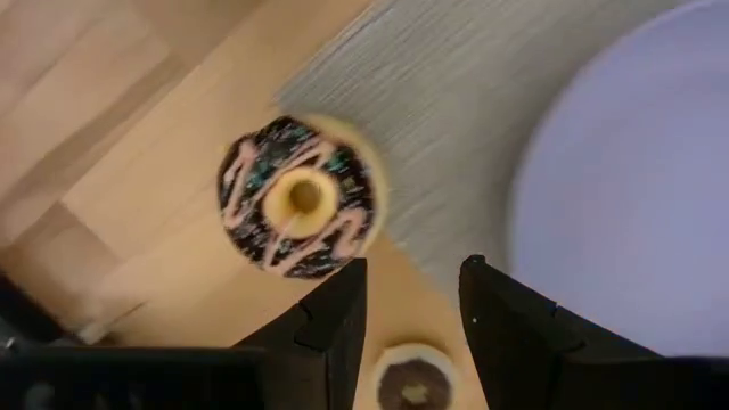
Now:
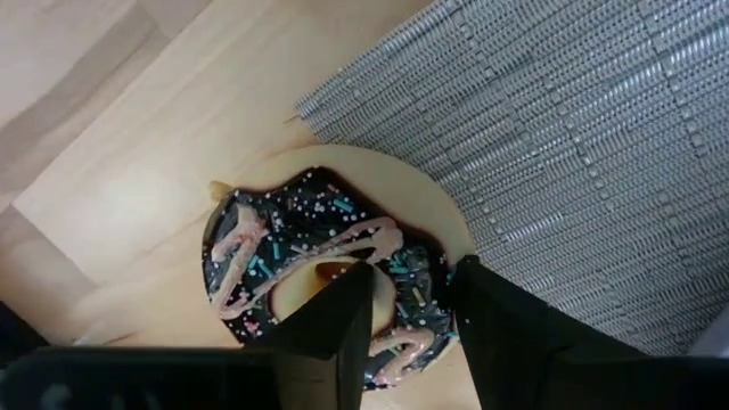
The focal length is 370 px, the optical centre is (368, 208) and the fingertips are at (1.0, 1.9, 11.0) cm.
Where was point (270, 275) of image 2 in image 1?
[261, 183]
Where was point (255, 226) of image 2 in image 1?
[251, 151]
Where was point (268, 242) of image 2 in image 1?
[257, 162]
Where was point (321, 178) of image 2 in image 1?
[286, 120]
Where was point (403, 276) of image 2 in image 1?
[339, 170]
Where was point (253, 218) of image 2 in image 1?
[251, 146]
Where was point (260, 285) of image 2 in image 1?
[255, 193]
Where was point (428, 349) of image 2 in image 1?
[366, 218]
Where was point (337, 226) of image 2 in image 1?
[297, 144]
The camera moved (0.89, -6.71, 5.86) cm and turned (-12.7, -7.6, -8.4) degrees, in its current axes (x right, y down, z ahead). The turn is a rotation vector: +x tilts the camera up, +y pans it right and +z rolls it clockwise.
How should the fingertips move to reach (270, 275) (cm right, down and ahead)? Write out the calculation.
In image 1: (261, 183)
Lens distortion: small
With the camera's turn undone = (261, 183) rotated by (12.7, 7.6, 8.4) degrees = (320, 88)
Shift in y = 88 - 275 = -187 px
Pixels from centre = 88 - 208 = -120 px
Depth = (focal length * move down - pixels from centre * move ahead) / shift = (370 * (-6.71) - (-120) * 5.86) / (-187) = (-2482.7 - (-703.2)) / (-187) = -1779.5 / (-187) = 9.5 cm
Right of the camera = (x - centre x) * depth / focal length = (270 - 368) * 9.5 / 370 = -2.5 cm
Down from the camera = (y - centre y) * depth / focal length = (275 - 208) * 9.5 / 370 = 1.7 cm
From the fingertips = (right, down, depth) - fingertips = (-2.5, 1.7, 9.5) - (1.0, 1.9, 11.0) = (-3.5, -0.2, -1.5) cm
If I closed now, would that point be between the fingertips? maybe
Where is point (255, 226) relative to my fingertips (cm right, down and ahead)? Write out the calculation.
In image 1: (251, 151)
Lens distortion: small
With the camera's turn undone = (251, 151) rotated by (12.7, 7.6, 8.4) degrees = (313, 52)
Shift in y = 52 - 226 = -174 px
Pixels from centre = 52 - 208 = -156 px
Depth = (focal length * move down - pixels from centre * move ahead) / shift = (370 * (-6.71) - (-156) * 5.86) / (-174) = (-2482.7 - (-914.16)) / (-174) = -1568.54 / (-174) = 9.0 cm
Right of the camera = (x - centre x) * depth / focal length = (255 - 368) * 9.0 / 370 = -2.7 cm
Down from the camera = (y - centre y) * depth / focal length = (226 - 208) * 9.0 / 370 = 0.4 cm
From the fingertips = (right, down, depth) - fingertips = (-2.7, 0.4, 9.0) - (1.0, 1.9, 11.0) = (-3.7, -1.5, -2.0) cm
If I closed now, would that point be between the fingertips? no
